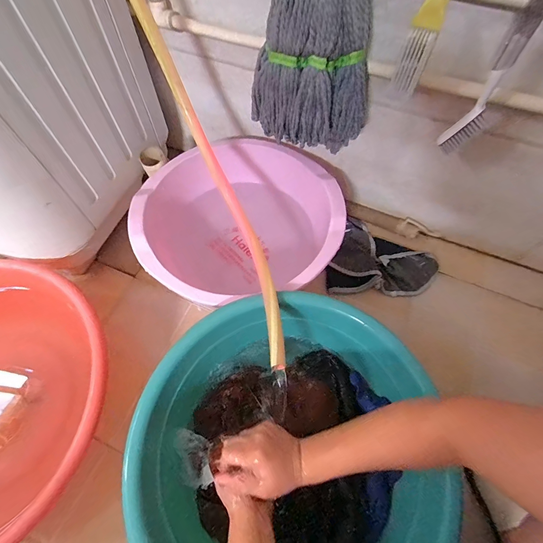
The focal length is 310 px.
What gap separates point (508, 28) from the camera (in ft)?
1.309

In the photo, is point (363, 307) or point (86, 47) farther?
point (363, 307)

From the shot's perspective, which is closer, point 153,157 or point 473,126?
point 473,126

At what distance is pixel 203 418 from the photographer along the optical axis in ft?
1.693

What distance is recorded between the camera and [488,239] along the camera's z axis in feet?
2.441

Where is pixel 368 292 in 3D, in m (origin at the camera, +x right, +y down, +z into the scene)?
(0.218, 0.046, 0.705)

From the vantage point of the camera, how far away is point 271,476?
377mm

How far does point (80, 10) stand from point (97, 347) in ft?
1.640

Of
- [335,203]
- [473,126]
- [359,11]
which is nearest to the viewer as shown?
[359,11]

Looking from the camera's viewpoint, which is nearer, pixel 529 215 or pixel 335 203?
pixel 335 203

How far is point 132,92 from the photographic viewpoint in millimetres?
594

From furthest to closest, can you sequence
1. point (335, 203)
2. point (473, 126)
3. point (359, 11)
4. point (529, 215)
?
point (529, 215) → point (335, 203) → point (473, 126) → point (359, 11)

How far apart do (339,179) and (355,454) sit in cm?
57.6

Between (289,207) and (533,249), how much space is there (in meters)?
0.576

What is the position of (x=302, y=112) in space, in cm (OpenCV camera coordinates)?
(5.0, -25.1, 49.2)

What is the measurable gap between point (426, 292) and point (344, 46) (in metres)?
0.524

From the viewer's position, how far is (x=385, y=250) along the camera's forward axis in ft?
2.468

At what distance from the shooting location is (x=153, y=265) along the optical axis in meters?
0.545

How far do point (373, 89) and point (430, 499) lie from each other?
629mm

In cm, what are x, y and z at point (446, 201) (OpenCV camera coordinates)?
(38.2, -15.3, 67.9)

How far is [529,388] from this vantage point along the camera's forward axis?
61.5 centimetres

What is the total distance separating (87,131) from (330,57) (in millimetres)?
411

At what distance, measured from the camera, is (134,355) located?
2.372 ft
